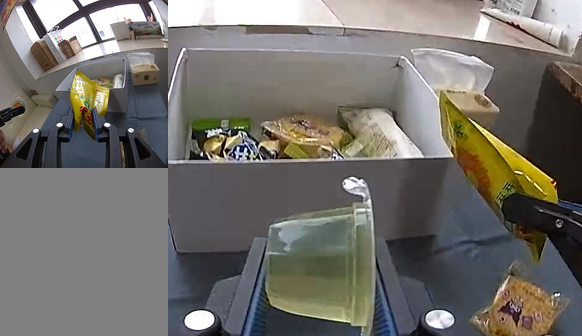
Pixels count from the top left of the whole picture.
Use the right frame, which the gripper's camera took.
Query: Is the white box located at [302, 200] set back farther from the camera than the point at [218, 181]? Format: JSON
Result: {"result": true}
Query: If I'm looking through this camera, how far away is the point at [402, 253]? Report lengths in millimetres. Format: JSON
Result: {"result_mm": 396}
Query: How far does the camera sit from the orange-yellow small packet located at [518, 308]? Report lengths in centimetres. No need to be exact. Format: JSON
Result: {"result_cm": 35}
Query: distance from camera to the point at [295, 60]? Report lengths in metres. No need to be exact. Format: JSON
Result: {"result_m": 0.44}
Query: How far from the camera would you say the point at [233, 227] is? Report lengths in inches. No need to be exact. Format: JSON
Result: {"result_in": 12}
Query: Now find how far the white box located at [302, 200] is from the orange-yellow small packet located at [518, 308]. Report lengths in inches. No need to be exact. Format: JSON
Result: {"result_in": 10}
